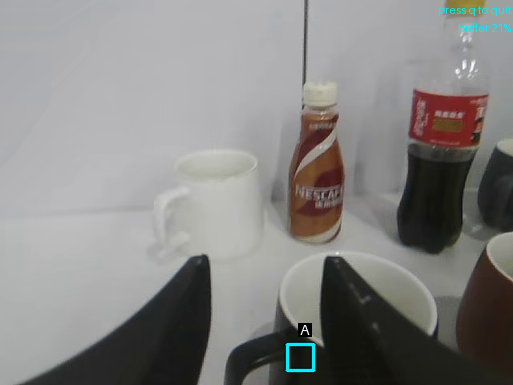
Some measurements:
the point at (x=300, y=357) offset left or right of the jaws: 0.02m right.
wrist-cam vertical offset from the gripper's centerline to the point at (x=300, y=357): 0.08m down.
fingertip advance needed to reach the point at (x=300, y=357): 0.05m.
